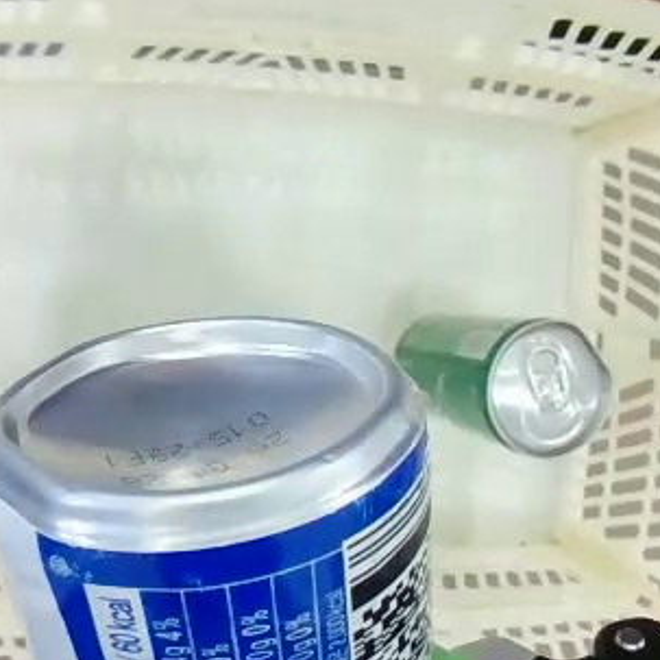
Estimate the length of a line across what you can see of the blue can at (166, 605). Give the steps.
True size ≈ 5.1 cm
Endpoints: (24, 619), (428, 581)
Size in the image = √((428 − 24)² + (619 − 581)²) = 406 px
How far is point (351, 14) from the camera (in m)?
0.258
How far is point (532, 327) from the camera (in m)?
0.280
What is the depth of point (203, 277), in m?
0.387
